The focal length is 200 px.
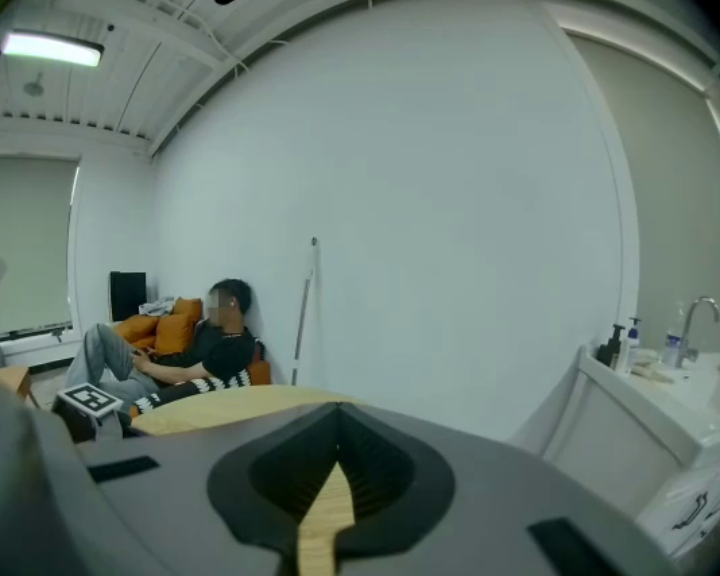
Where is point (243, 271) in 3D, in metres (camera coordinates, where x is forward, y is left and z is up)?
(1.003, 0.625, 0.096)

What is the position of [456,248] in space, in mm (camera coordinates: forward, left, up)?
(618, -304, 126)

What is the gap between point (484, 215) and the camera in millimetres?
580

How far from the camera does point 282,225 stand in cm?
88.5

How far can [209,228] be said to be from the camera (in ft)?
3.740

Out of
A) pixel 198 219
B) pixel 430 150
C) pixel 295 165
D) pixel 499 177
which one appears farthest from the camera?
pixel 198 219

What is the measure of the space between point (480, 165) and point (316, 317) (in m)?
0.819

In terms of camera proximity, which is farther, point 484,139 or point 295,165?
point 295,165

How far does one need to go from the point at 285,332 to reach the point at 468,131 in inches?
42.87

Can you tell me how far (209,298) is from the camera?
0.877m

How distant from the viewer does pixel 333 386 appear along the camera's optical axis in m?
0.808

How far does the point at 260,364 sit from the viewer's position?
91.6 centimetres

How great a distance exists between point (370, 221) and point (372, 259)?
0.138 meters

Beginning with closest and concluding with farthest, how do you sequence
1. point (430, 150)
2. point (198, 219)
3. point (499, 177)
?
point (499, 177)
point (430, 150)
point (198, 219)

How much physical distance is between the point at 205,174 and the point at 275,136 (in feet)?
2.435

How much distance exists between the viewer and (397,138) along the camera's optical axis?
672 millimetres

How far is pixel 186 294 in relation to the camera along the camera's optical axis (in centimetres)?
132.1

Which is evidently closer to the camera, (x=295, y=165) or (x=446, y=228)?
(x=446, y=228)

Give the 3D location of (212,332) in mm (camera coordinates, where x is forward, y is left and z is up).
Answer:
(842, 722, -208)

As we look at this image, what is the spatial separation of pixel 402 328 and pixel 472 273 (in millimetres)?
291

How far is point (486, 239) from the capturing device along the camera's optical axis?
582 mm

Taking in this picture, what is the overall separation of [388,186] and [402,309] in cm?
43.3

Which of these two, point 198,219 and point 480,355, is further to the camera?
point 198,219
